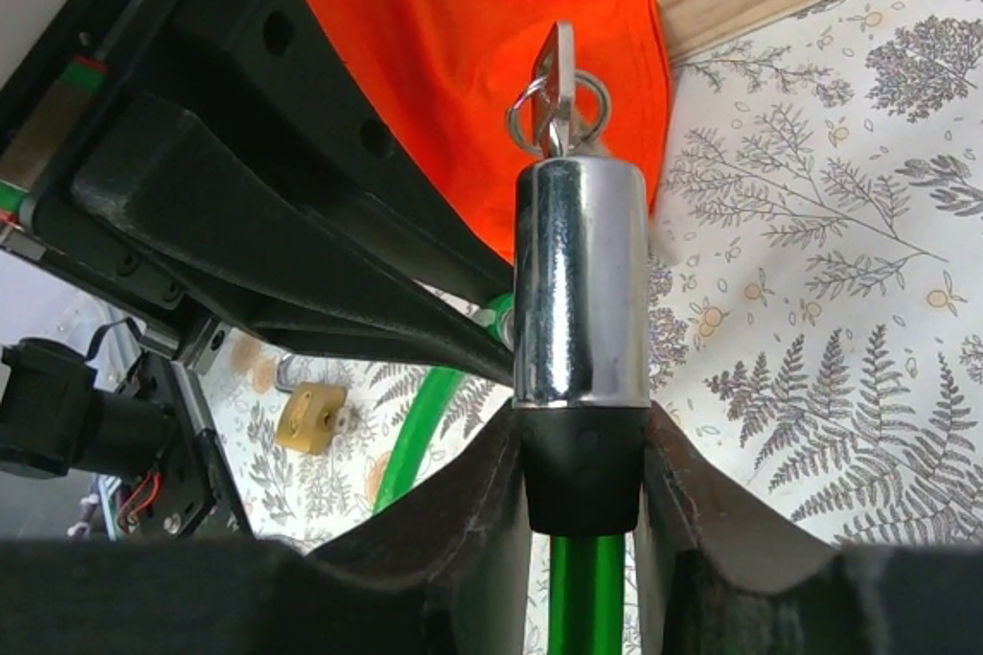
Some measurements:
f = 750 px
[request] In the real world, how long is the chrome cylinder?
[reply] Around 1.6 inches, longest side.
[request] How broad is the chrome cylinder?
[reply] roughly 0.8 inches
[request] How far into the scene is the chrome cylinder, counting from the camera?
[reply] I'd say 4.6 inches.
